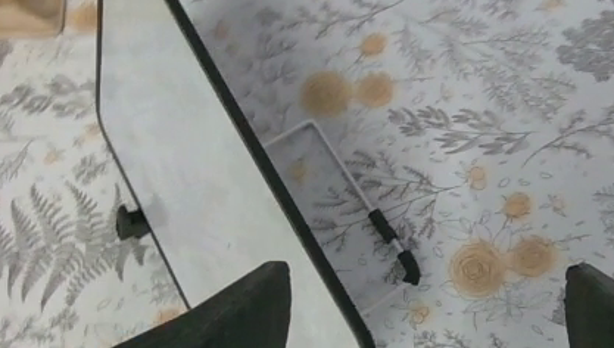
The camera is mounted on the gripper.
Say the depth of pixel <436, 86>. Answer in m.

Its depth is about 0.483 m.

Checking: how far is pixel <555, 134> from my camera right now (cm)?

It's roughly 44.8 cm from the lens.

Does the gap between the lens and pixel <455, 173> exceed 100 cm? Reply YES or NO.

NO

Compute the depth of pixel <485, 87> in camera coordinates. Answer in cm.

Maybe 47.2 cm.

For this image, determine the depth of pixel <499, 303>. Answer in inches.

16.9 in from the camera.

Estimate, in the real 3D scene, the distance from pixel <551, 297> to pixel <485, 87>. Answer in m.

Straight line: 0.164 m.

